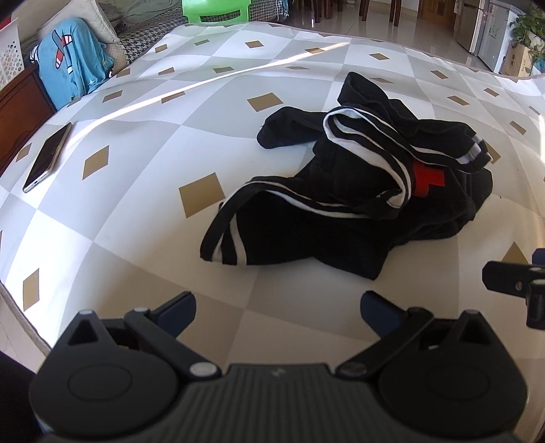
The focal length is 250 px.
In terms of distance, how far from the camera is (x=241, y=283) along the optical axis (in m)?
0.197

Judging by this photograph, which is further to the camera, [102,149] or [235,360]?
[102,149]

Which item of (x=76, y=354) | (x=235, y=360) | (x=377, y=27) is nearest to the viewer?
(x=76, y=354)

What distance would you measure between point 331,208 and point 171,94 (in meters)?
0.383

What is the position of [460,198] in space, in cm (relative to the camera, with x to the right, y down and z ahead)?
(14.8, -2.9, 16.6)

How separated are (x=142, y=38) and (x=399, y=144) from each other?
35.61 inches

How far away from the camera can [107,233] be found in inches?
8.57

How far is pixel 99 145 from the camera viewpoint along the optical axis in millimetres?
281

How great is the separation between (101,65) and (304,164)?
70.2cm

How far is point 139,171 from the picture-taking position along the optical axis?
10.16 inches

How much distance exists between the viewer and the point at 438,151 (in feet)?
0.533

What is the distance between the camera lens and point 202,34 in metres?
0.635

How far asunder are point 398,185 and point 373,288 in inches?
3.20

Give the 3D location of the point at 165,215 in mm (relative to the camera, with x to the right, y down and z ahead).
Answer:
(-111, -19, 233)

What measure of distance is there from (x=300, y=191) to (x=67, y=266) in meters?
0.249

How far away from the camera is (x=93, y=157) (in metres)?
0.269

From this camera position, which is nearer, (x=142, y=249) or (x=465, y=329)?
(x=465, y=329)

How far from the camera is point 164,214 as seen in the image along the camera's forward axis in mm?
233

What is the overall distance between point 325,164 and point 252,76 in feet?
1.040

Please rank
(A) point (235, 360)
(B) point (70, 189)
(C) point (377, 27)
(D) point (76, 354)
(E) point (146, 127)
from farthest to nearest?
(C) point (377, 27)
(E) point (146, 127)
(B) point (70, 189)
(A) point (235, 360)
(D) point (76, 354)

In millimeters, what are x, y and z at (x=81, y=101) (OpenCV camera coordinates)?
(-471, -320, 406)

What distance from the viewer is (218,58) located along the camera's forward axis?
0.532 meters

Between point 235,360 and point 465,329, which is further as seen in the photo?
point 235,360
